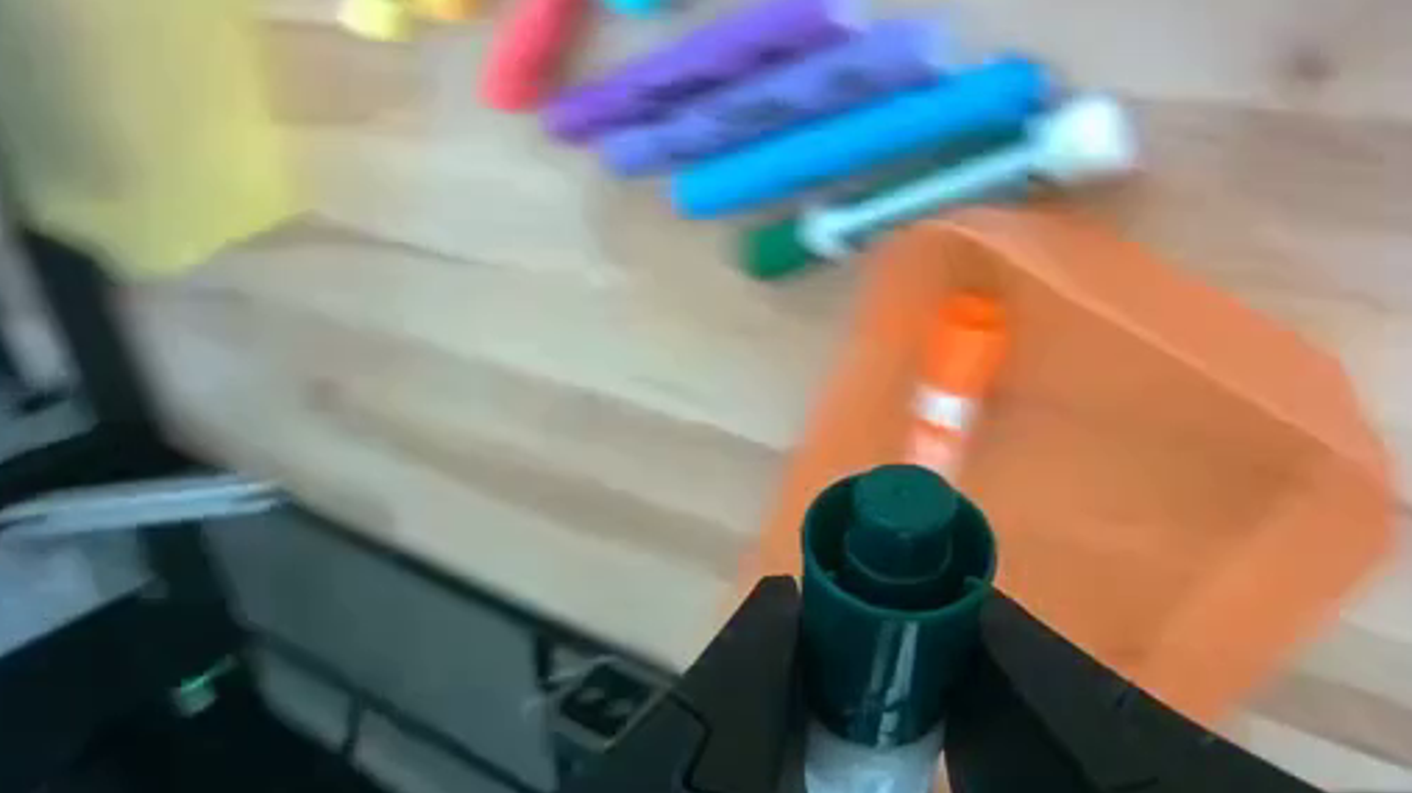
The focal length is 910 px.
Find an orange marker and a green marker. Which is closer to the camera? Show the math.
Orange marker: at (967, 340), depth: about 26.7 cm
Green marker: at (900, 546), depth: about 8.0 cm
Comparison: 8.0 < 26.7
Answer: green marker
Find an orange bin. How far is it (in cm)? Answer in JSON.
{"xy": [1173, 471], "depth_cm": 26.4}
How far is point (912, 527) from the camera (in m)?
0.080
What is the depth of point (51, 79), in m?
0.375
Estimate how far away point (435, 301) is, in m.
0.407
